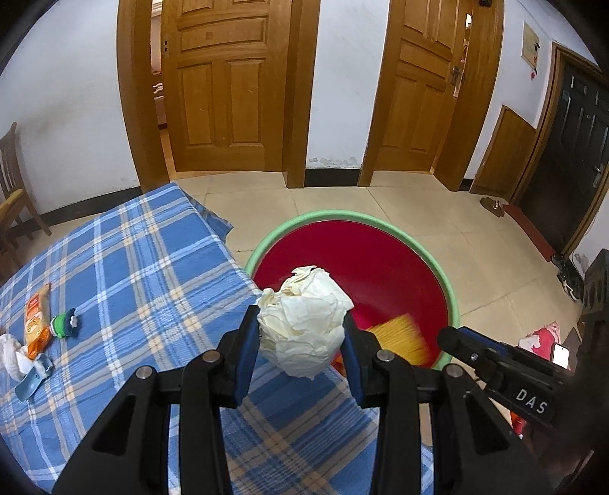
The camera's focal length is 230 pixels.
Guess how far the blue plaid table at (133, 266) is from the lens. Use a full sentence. The depth of the blue plaid table at (133, 266) is 21 centimeters.
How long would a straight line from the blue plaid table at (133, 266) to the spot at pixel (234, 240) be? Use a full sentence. A string stretched from the blue plaid table at (133, 266) to the spot at pixel (234, 240) would measure 84 centimeters.
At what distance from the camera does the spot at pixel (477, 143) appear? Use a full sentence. Measured from the camera, the spot at pixel (477, 143) is 130 centimeters away.
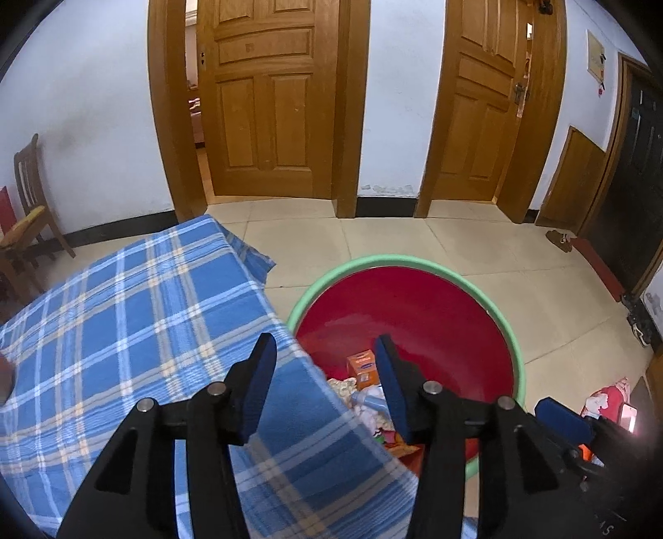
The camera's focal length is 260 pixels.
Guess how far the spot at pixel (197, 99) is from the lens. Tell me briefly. The depth of the spot at pixel (197, 99) is 114 centimeters.
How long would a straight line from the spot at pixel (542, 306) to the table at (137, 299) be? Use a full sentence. A string stretched from the spot at pixel (542, 306) to the table at (137, 299) would measure 147 centimeters.
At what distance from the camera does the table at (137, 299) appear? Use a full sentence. Measured from the camera, the table at (137, 299) is 21 centimeters away.
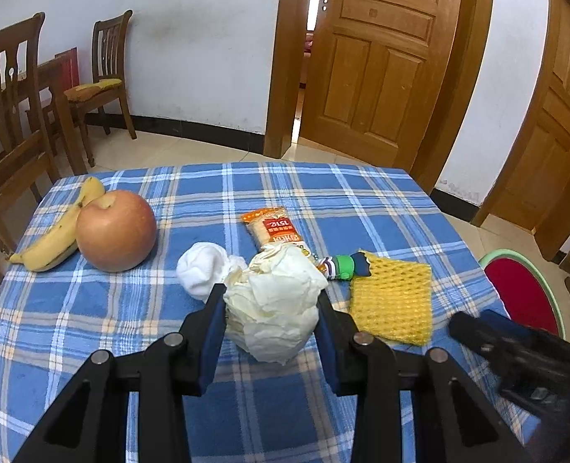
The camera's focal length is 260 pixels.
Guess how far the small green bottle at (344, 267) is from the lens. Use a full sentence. The depth of the small green bottle at (344, 267) is 21 centimeters.
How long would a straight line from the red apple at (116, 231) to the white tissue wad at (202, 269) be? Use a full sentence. A string stretched from the red apple at (116, 231) to the white tissue wad at (202, 269) would measure 8 centimeters.
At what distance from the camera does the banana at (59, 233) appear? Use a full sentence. Measured from the camera, the banana at (59, 233) is 17 centimeters away.
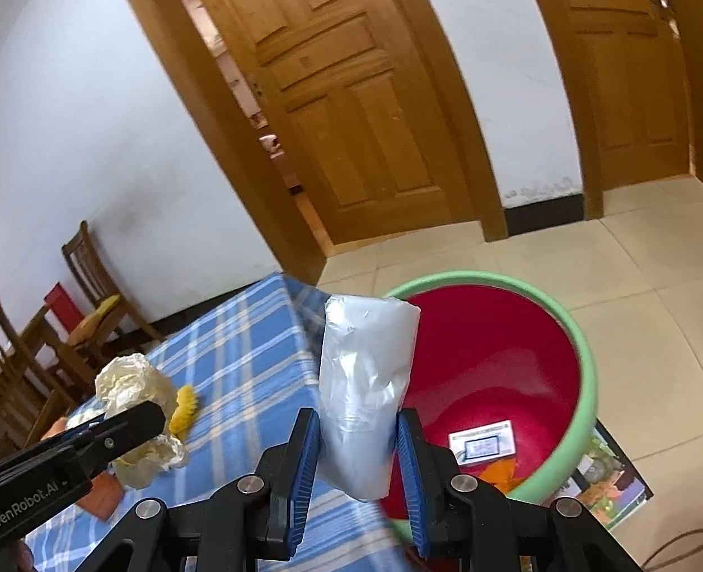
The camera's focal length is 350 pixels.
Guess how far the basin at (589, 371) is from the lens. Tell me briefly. The depth of the basin at (589, 371) is 19 centimeters.
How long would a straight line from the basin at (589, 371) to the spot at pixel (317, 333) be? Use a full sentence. A string stretched from the basin at (589, 371) to the spot at pixel (317, 333) would measure 38 centimeters.
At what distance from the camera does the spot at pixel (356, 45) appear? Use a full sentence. Measured from the camera, the spot at pixel (356, 45) is 116 centimeters away.
